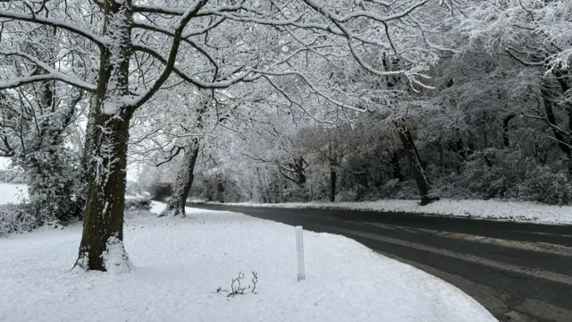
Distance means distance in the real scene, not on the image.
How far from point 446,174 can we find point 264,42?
1927 centimetres

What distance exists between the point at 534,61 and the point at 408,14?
1430 cm

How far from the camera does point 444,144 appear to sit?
23.7 metres

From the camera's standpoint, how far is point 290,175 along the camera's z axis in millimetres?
37250

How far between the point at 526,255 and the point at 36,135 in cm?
1711

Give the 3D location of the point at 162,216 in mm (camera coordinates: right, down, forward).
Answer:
(-5977, 2654, 17266)

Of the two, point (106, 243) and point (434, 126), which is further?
point (434, 126)

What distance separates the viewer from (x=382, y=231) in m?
12.6

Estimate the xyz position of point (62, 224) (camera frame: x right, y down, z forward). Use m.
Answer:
(-9.39, 2.68, 15.00)

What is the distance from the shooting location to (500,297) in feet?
18.2

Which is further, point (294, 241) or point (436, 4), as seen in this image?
point (436, 4)

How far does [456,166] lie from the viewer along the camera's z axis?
24.0m

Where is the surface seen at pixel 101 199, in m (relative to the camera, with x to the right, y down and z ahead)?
(-3.01, 0.62, 5.84)

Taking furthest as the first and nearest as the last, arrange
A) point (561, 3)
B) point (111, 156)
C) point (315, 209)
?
1. point (315, 209)
2. point (561, 3)
3. point (111, 156)

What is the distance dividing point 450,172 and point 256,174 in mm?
21248

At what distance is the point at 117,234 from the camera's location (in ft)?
19.9

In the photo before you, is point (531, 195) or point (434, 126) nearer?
point (531, 195)

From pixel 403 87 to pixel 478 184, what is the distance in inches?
247

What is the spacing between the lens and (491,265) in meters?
7.39

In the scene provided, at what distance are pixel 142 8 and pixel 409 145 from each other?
16720 millimetres

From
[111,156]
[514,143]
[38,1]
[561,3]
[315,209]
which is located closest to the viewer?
[111,156]

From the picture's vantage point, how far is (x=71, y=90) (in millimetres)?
12031

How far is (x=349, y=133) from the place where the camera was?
21562mm
